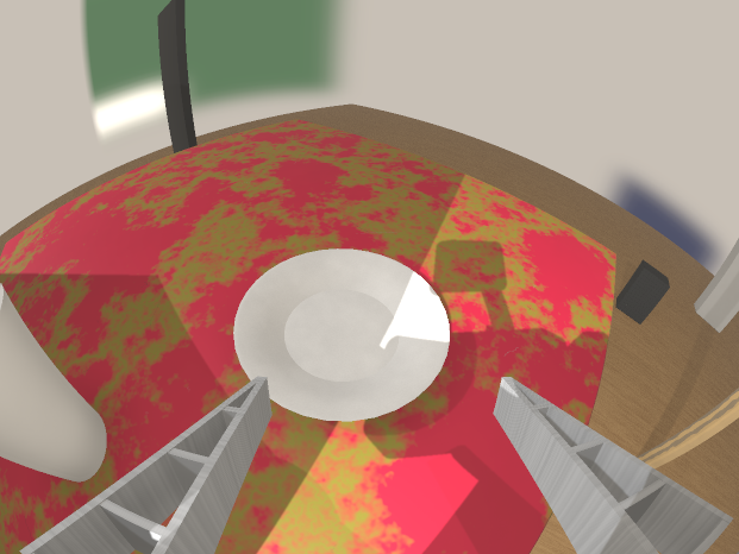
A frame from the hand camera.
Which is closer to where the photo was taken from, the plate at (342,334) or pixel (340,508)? pixel (340,508)
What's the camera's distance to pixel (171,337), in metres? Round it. 0.18
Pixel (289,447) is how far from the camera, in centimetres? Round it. 14
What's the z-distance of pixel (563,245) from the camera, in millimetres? 319
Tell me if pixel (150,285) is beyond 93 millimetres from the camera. Yes.
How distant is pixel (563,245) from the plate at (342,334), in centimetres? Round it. 30
